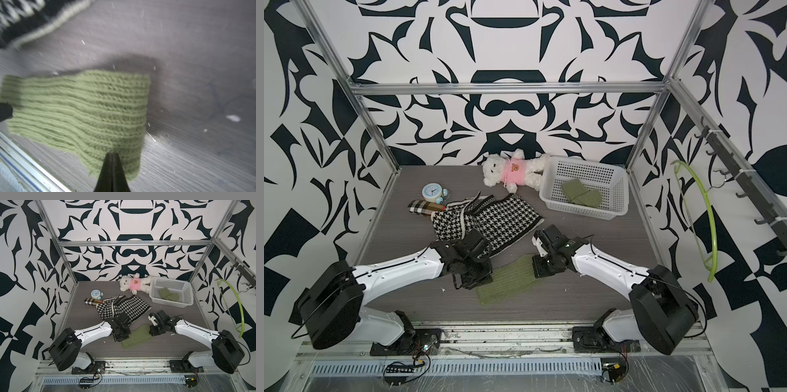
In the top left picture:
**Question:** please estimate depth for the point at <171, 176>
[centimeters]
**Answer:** 13.3 cm

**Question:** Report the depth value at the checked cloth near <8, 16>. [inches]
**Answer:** 4.5 in

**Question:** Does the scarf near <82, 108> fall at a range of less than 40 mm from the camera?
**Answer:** no

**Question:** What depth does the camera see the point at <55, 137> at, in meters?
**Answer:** 0.130 m

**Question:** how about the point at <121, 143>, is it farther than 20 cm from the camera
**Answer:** no

